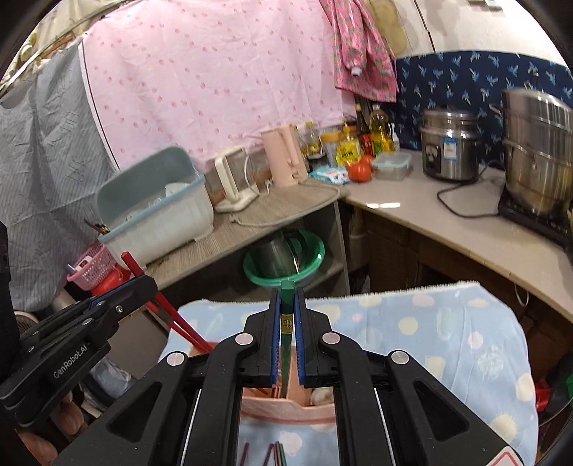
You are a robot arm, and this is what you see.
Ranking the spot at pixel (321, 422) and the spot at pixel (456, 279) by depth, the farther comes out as the spot at pixel (456, 279).
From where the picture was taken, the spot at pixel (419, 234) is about 0.654 m away.
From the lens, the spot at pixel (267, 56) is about 0.731 m away.
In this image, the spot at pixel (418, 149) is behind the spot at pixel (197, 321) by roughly 0.535 m.
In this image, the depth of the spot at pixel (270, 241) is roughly 0.819 m.
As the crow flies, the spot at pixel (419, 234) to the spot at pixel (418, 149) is 0.644 m.
